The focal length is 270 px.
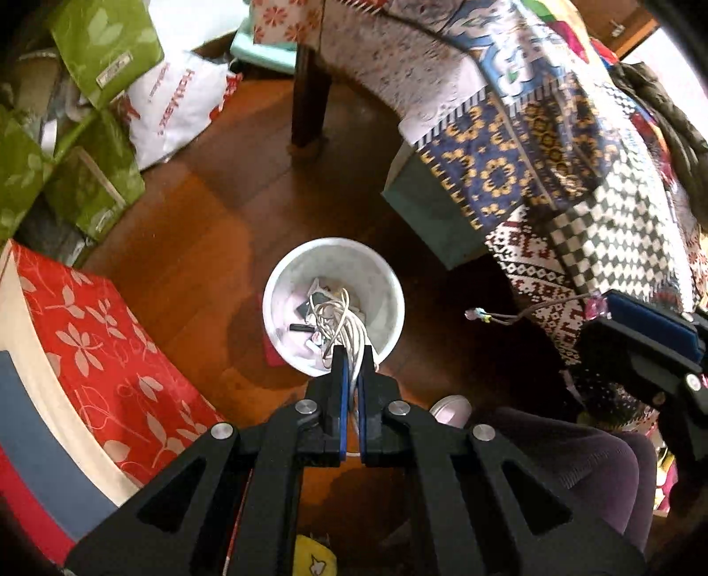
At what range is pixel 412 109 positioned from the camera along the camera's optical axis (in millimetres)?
208

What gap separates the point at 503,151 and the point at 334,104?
587 mm

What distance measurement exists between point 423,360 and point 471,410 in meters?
0.161

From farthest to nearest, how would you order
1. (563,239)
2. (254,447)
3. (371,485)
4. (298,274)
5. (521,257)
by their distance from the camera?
(371,485)
(298,274)
(521,257)
(563,239)
(254,447)

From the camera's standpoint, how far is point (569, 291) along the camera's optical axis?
0.248 metres

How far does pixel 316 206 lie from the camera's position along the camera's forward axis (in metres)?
0.566

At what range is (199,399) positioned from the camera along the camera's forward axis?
41.6 cm

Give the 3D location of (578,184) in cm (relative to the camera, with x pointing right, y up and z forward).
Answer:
(23.3, 10.5, 19.6)

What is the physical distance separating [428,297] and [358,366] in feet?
1.646

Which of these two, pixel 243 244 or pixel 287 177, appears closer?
pixel 243 244

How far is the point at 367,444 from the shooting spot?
0.217 feet

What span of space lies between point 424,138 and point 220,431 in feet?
0.800

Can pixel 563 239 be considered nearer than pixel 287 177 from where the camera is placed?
Yes

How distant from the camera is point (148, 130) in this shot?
41.2 cm

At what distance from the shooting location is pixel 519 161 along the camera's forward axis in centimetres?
22.1

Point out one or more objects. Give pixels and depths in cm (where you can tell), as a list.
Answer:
- dark table leg (312, 103): 44.0 cm
- white round bin (389, 284): 36.8 cm
- red flowered box (109, 350)
- white plastic bag (178, 107): 42.0 cm
- patchwork blanket (553, 145): 19.5 cm

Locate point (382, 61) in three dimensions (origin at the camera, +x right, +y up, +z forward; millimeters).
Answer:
(32, 256, 232)

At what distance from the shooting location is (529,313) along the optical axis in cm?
29.6
